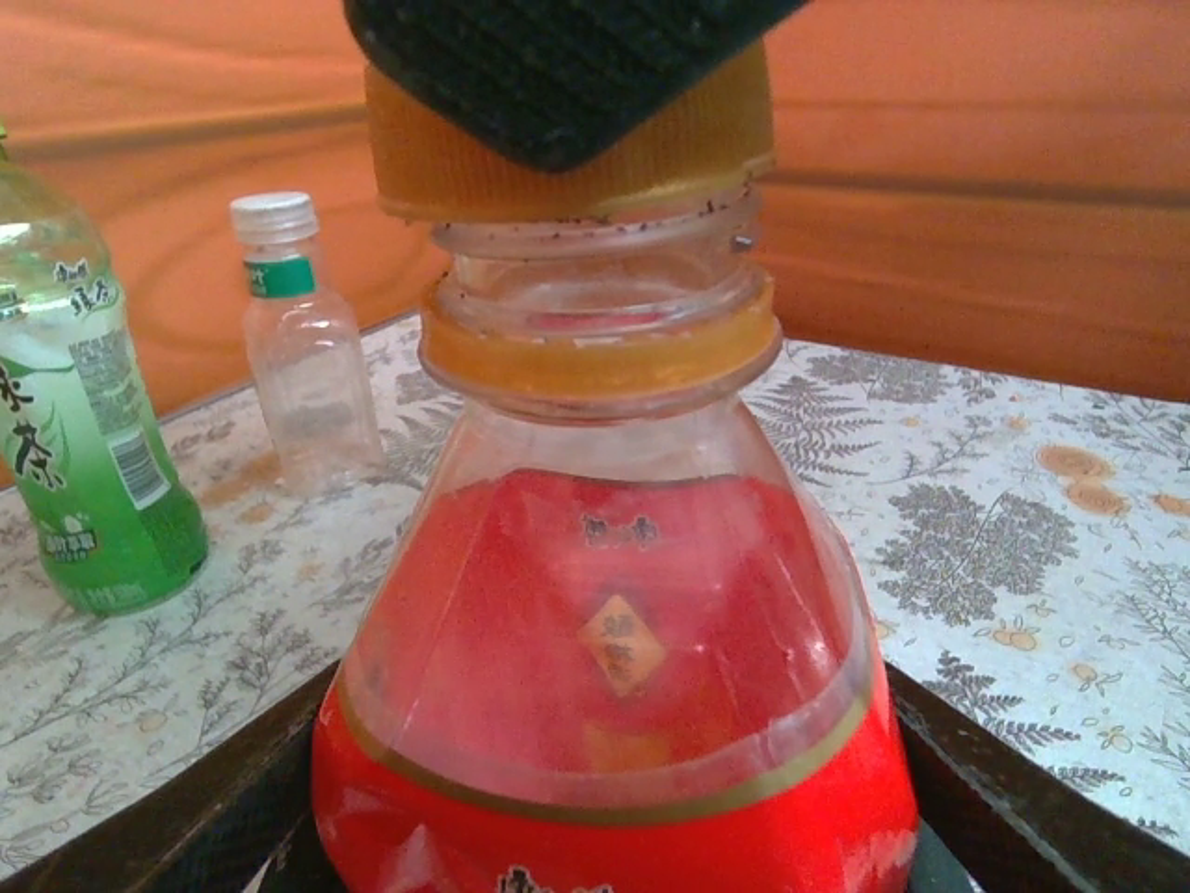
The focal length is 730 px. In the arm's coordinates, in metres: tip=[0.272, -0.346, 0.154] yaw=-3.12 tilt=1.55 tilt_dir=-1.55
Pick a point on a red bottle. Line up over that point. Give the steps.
Red bottle: pixel (614, 745)
Going straight down, the gripper lands at: (609, 694)
Gap right in the image ≈ 0.001 m
Gap up in the image ≈ -0.027 m
Image right, in the arm's axes = (cos(yaw), sin(yaw)) = (cos(-3.12), sin(-3.12)) = (-1.000, -0.022)
Image up, in the arm's axes = (-sin(yaw), cos(yaw)) = (0.022, -1.000)
Move = gap right * image right + gap up * image up = 0.001 * (-1.000, -0.022) + (-0.027) * (0.022, -1.000) = (-0.002, 0.027) m
New position = tip + move = (0.272, -0.346) + (-0.002, 0.027) = (0.270, -0.319) m
Length of the move = sqrt((-0.002)^2 + 0.027^2) = 0.027 m
Lined up before moving (within 0.02 m)? 0.027 >= 0.02, so no
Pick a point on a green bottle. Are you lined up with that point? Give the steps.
Green bottle: pixel (84, 466)
Going straight down, the gripper lands at: (609, 694)
Gap right in the image ≈ -0.221 m
Gap up in the image ≈ 0.191 m
Image right, in the arm's axes = (cos(yaw), sin(yaw)) = (cos(-3.12), sin(-3.12)) = (-1.000, -0.022)
Image up, in the arm's axes = (-sin(yaw), cos(yaw)) = (0.022, -1.000)
Move = gap right * image right + gap up * image up = -0.221 * (-1.000, -0.022) + 0.191 * (0.022, -1.000) = (0.225, -0.186) m
New position = tip + move = (0.272, -0.346) + (0.225, -0.186) = (0.497, -0.532) m
Length of the move = sqrt(0.225^2 + (-0.186)^2) = 0.292 m
Lined up (within 0.02 m)? 0.292 >= 0.02, so no
